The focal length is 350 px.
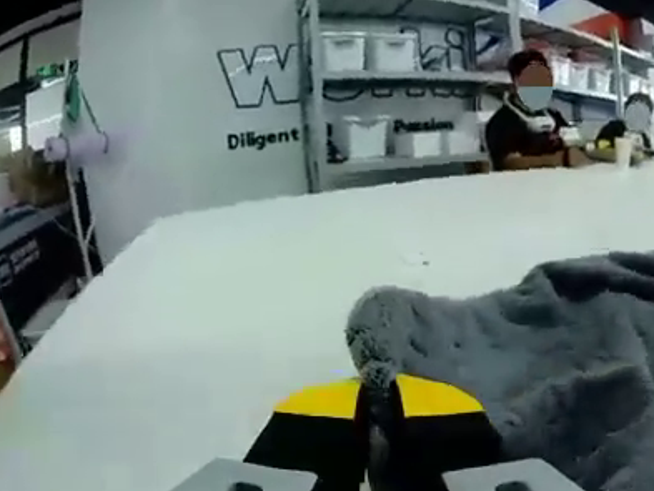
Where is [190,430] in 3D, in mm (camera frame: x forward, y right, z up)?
(198, -93, -121)

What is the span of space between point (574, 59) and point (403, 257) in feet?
13.375

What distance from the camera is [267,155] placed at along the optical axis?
2515 millimetres

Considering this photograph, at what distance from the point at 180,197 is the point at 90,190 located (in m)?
0.717

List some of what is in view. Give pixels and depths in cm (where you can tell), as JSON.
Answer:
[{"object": "grey fluffy towel", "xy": [619, 357]}, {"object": "white table", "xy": [220, 307], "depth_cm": 36.9}, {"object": "lettered white wall", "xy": [195, 57], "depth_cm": 215.6}]

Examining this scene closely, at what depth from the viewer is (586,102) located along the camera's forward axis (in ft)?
9.486

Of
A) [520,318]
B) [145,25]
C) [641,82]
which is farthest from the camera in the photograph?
[641,82]

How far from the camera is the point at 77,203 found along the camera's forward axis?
2.018m

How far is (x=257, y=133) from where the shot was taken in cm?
245.7

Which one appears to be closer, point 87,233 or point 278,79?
point 87,233

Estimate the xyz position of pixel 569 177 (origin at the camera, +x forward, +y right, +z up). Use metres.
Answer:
(0.881, 0.741, 0.203)

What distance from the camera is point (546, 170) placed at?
103.1 cm

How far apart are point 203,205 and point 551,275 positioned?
8.187 ft

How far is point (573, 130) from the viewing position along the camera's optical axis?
1065 millimetres

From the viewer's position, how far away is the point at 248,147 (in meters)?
2.468

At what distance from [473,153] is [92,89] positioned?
2.761 meters

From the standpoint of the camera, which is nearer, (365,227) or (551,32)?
(365,227)

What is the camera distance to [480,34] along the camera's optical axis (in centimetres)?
250.6
